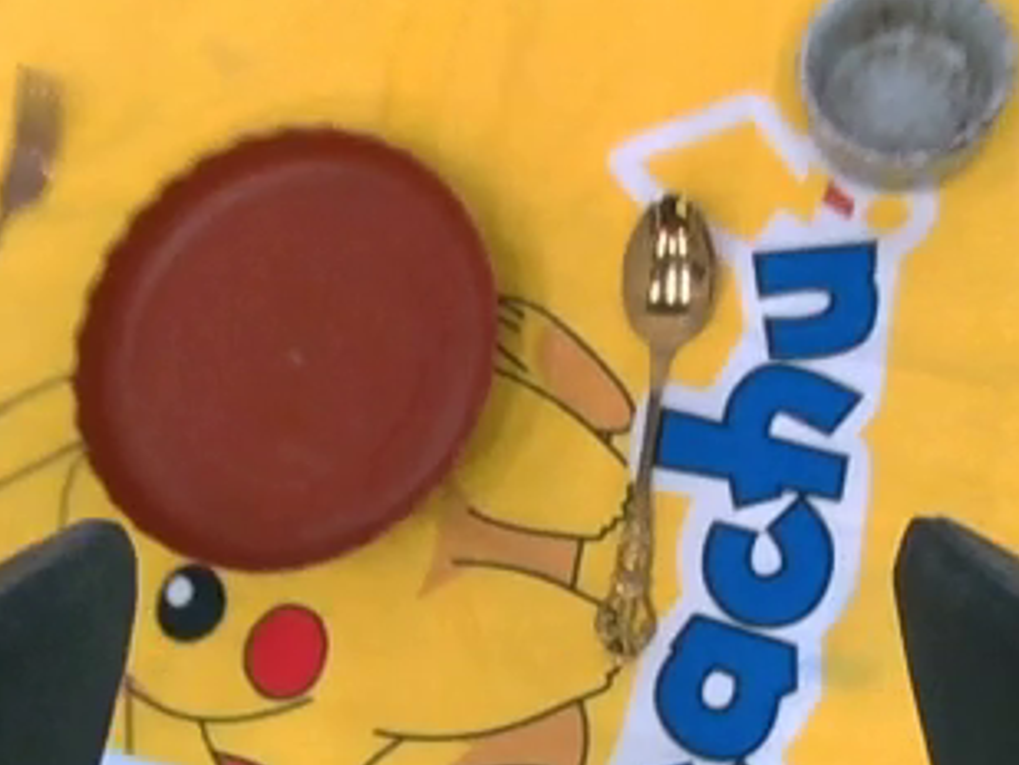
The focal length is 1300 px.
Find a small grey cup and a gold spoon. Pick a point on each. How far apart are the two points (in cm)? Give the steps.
Small grey cup: at (905, 74), depth: about 45.7 cm
Gold spoon: at (648, 407), depth: about 46.0 cm
Gap in the image plane: about 14.9 cm
Depth gap = 46.0 - 45.7 = 0.3 cm
Total distance = sqrt(gap in the image plane^2 + depth gap^2) = sqrt(14.9^2 + 0.3^2) = 14.9 cm
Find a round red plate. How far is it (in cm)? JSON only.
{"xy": [285, 344], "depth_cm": 49.9}
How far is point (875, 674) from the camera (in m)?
0.423
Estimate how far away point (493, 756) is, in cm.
44.7
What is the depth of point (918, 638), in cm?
14.5
